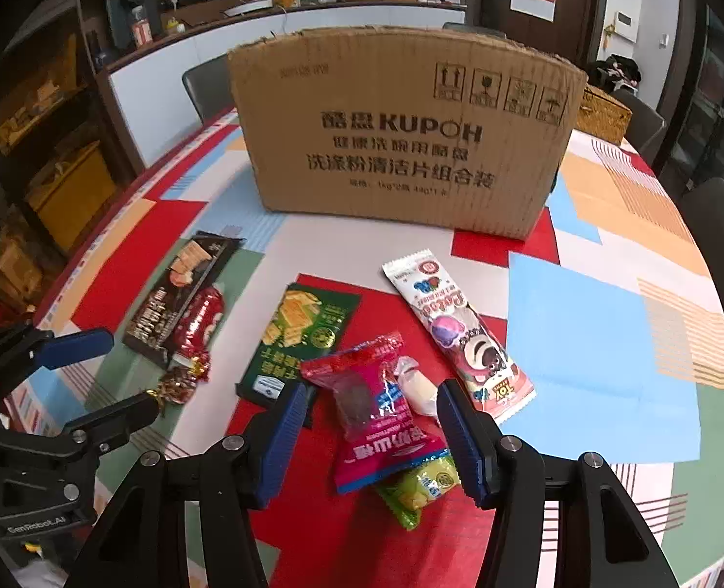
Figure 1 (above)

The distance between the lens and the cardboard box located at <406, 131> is 17 centimeters.
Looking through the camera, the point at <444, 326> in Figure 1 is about 18 centimeters away.
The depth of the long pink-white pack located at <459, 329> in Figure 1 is 17 centimeters.
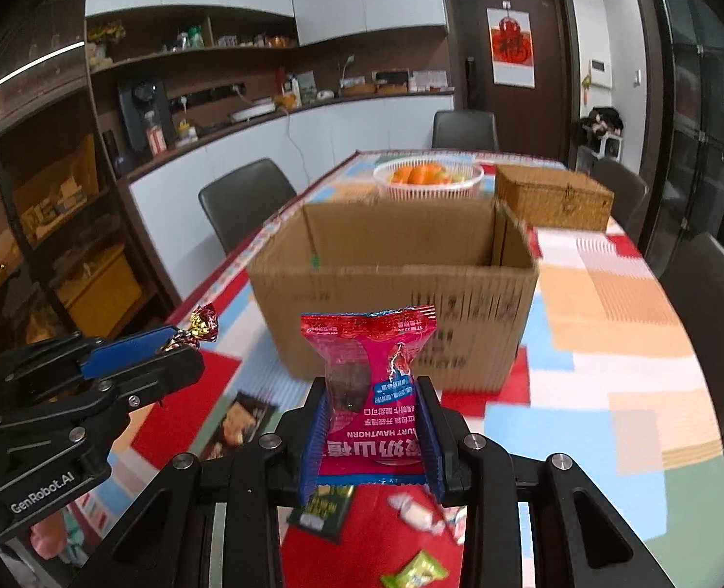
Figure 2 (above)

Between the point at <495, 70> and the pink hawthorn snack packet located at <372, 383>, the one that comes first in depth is the pink hawthorn snack packet located at <372, 383>.
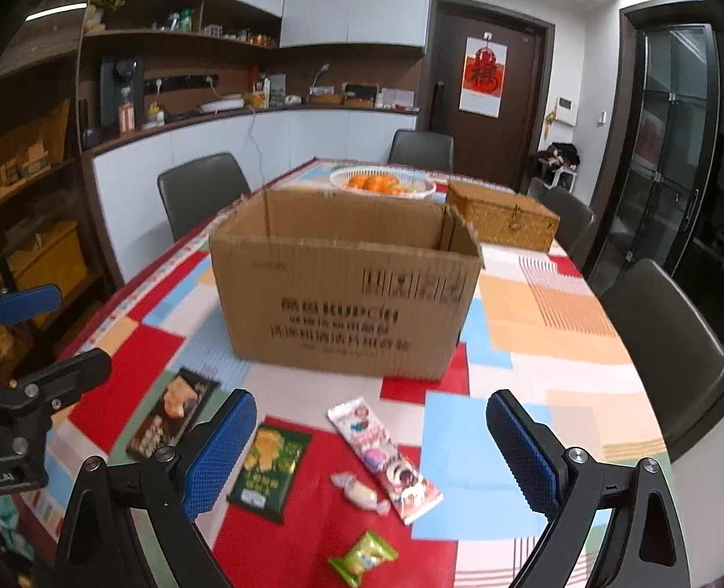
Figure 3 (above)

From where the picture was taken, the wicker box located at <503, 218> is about 58 centimeters away.
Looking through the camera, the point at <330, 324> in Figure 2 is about 11 centimeters away.
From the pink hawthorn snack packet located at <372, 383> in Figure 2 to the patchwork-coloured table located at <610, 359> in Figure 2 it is 36 centimeters.
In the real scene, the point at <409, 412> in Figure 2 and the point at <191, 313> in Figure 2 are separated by 49 centimeters, point to point.
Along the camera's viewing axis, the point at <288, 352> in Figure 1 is 17 centimeters out.
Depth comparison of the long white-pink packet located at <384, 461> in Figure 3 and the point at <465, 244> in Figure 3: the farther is the point at <465, 244> in Figure 3.
